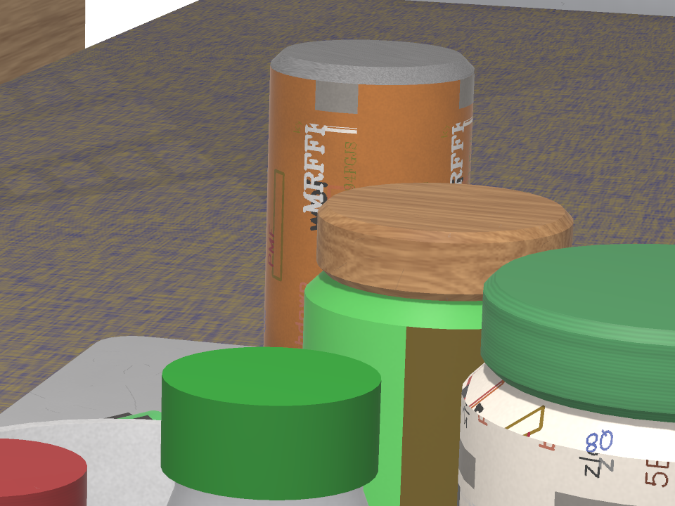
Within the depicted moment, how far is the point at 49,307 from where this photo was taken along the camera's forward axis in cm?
102.6

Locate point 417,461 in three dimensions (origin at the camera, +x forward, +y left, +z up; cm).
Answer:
(57.2, -1.7, -4.4)

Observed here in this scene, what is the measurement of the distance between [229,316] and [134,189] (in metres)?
0.241

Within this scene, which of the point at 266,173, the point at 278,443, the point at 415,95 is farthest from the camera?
the point at 266,173

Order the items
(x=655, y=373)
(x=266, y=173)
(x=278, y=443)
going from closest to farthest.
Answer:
(x=278, y=443) < (x=655, y=373) < (x=266, y=173)

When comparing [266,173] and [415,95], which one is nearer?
[415,95]

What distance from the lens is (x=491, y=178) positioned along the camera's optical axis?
1.301 meters

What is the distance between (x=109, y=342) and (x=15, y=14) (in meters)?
0.927

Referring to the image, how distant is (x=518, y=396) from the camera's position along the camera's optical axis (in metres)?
0.439

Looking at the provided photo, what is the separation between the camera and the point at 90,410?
2.918 ft

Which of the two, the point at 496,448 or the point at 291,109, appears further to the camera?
the point at 291,109

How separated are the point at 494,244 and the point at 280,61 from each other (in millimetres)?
302

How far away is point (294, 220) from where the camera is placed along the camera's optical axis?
2.803 ft

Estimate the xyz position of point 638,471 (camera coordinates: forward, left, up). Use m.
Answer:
(0.422, -0.047, -0.034)

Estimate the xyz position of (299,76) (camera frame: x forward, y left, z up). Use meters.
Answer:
(0.844, 0.012, 0.055)

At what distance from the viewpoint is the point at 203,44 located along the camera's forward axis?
1.698m

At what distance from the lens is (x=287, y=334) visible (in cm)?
86.4

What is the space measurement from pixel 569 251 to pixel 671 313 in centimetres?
4.5

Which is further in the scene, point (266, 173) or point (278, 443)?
point (266, 173)

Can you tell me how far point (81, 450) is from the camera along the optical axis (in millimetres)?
526

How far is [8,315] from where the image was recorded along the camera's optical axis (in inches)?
39.88

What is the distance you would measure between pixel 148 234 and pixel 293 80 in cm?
32.1

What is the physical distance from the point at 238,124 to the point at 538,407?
99.6 centimetres
